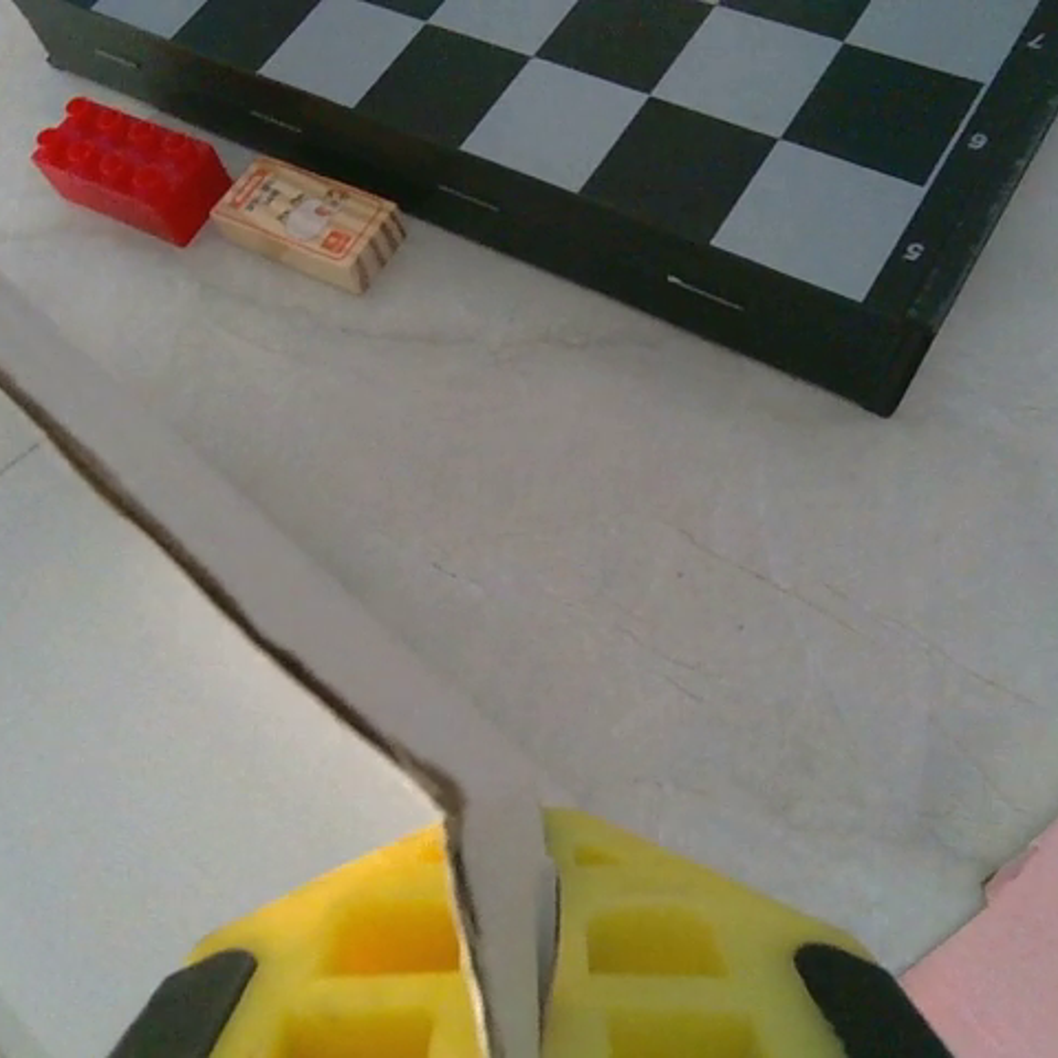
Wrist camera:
Q1. Moving leftward in the image from the little red block at x=113, y=164, is the gripper heading toward or away from the small wooden block at x=329, y=230?
A1. away from

Q2. If a tape measure were stretched from the little red block at x=113, y=164 to the small wooden block at x=329, y=230, which way would it unroll in the image, left or right?
A2. right

